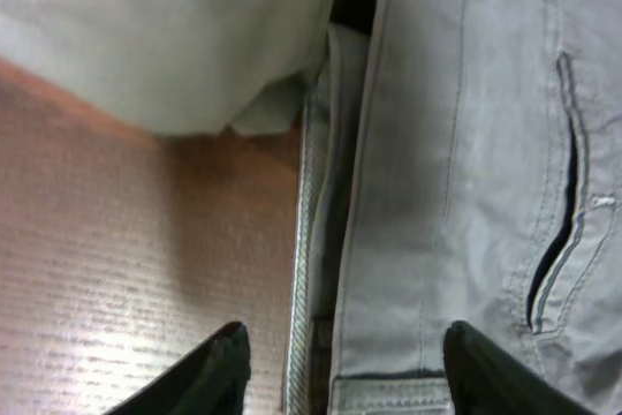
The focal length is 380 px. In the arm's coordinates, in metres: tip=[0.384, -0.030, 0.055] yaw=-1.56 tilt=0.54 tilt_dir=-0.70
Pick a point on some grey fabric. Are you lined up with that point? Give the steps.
Grey fabric: at (169, 61)
Spot straight below the gripper: (289, 282)
Offset right in the picture: about -0.042 m
Offset up in the picture: about 0.076 m
Picture right, in the arm's axes = (cos(yaw), sin(yaw)) = (cos(-1.56), sin(-1.56)) = (0.011, -1.000)
Picture up, in the arm's axes = (-sin(yaw), cos(yaw)) = (1.000, 0.011)
Move = offset right * picture right + offset up * picture up = -0.042 * (0.011, -1.000) + 0.076 * (1.000, 0.011) = (0.076, 0.043) m
Goal = tip + move = (0.384, -0.030) + (0.076, 0.043) = (0.460, 0.013) m
Length of the move = sqrt(0.076^2 + 0.043^2) = 0.087 m
Lined up (within 0.02 m)? 0.087 >= 0.02, so no
